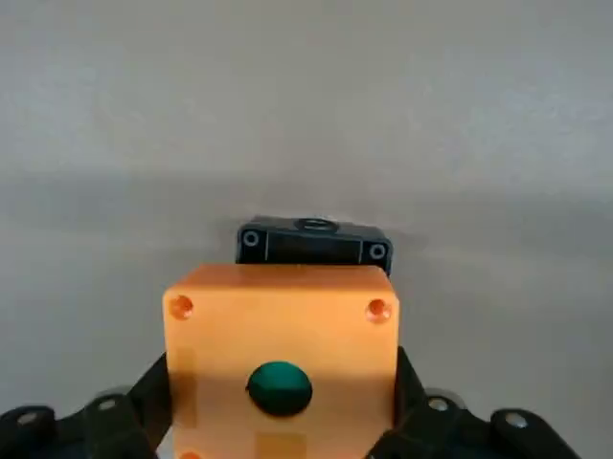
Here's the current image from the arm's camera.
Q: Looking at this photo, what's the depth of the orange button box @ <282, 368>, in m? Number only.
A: 0.121
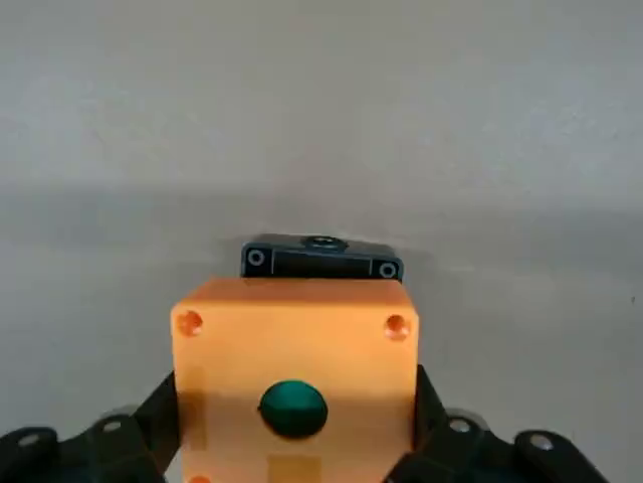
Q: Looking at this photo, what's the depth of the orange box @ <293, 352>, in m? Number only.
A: 0.119
